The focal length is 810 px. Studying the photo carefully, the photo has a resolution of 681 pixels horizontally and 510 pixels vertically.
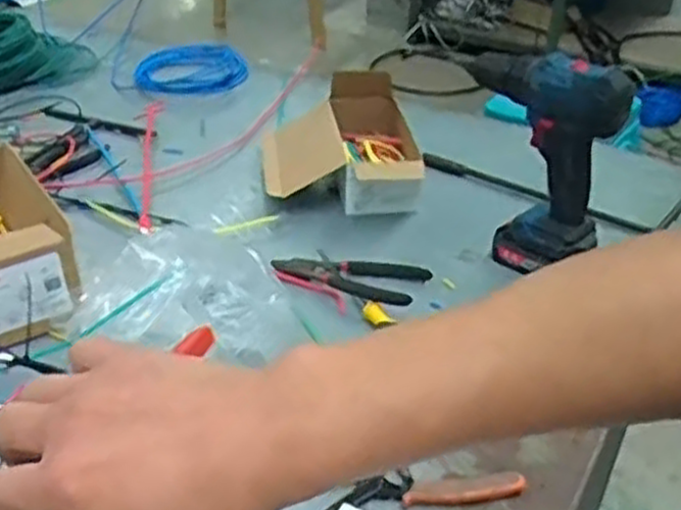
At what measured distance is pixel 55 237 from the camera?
0.699 meters

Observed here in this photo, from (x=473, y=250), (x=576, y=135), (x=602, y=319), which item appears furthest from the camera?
(x=473, y=250)

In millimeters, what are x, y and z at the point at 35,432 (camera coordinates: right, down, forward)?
(-132, 77, 348)

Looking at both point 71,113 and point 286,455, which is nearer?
point 286,455

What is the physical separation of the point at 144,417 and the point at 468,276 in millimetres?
552

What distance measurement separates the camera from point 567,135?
2.503 ft

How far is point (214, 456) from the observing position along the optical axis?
1.052 ft

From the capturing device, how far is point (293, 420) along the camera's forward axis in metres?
0.320

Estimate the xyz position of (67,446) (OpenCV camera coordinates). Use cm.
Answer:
(-11.2, 7.8, 33.0)

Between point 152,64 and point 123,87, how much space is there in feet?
0.214

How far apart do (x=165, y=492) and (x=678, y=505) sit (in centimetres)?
125.8

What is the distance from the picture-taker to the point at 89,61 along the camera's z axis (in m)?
1.252

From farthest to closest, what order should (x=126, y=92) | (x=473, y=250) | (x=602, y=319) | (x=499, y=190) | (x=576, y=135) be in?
(x=126, y=92) > (x=499, y=190) > (x=473, y=250) > (x=576, y=135) > (x=602, y=319)

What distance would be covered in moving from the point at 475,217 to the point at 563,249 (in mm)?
126

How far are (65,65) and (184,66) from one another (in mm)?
179

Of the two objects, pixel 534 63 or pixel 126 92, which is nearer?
pixel 534 63

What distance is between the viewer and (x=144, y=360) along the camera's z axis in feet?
1.162

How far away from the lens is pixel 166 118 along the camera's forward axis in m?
1.077

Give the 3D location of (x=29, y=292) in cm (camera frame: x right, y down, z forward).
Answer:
(-27.0, 3.2, 69.7)

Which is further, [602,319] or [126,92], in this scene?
[126,92]

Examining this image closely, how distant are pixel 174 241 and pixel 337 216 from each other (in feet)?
0.848

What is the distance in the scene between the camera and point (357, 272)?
82.0 centimetres

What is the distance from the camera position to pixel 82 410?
33.9 centimetres
